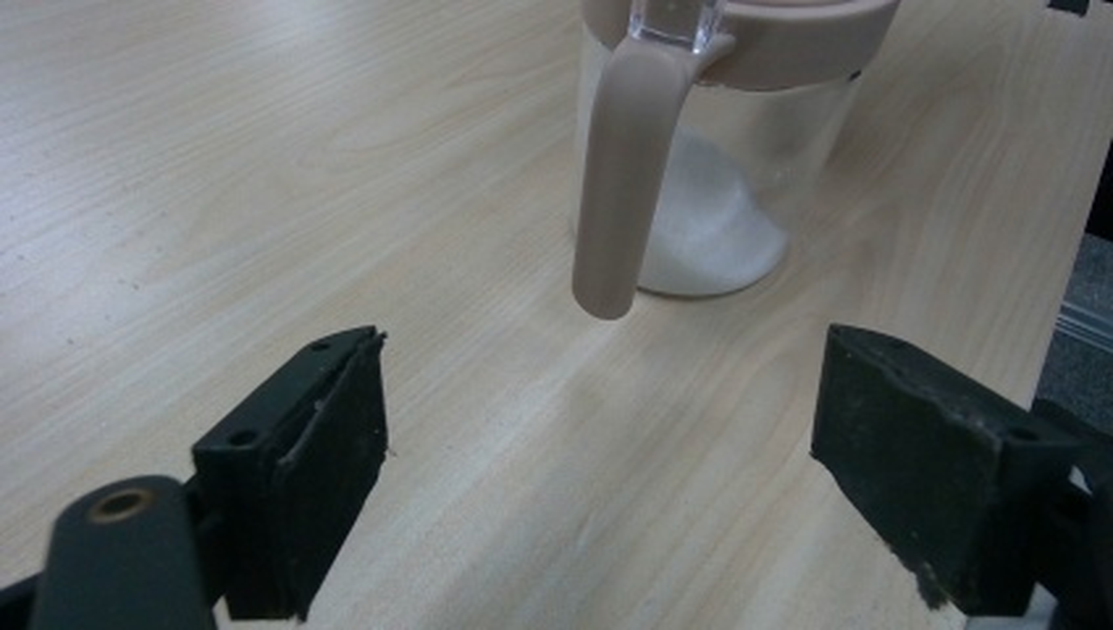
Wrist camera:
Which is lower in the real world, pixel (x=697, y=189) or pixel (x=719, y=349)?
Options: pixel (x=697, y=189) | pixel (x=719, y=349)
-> pixel (x=719, y=349)
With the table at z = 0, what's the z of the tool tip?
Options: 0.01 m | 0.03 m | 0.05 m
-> 0.05 m
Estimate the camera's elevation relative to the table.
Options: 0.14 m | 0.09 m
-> 0.14 m
